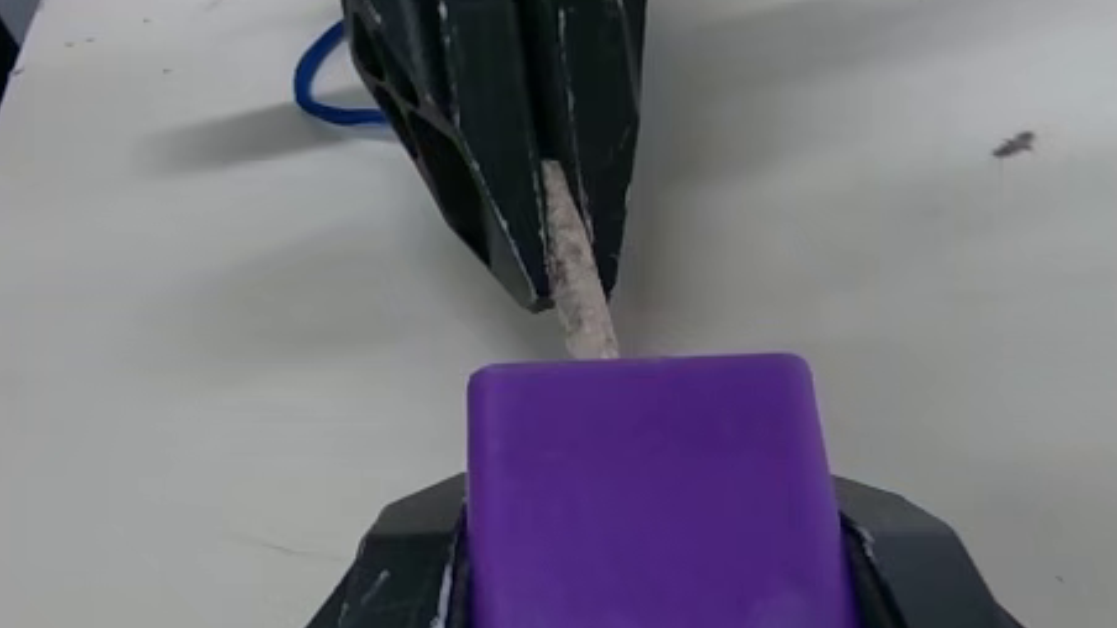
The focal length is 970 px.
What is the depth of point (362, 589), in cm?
7.0
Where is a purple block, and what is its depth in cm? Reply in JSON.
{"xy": [668, 621], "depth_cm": 6.9}
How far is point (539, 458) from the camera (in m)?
0.077
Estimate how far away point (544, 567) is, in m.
0.072
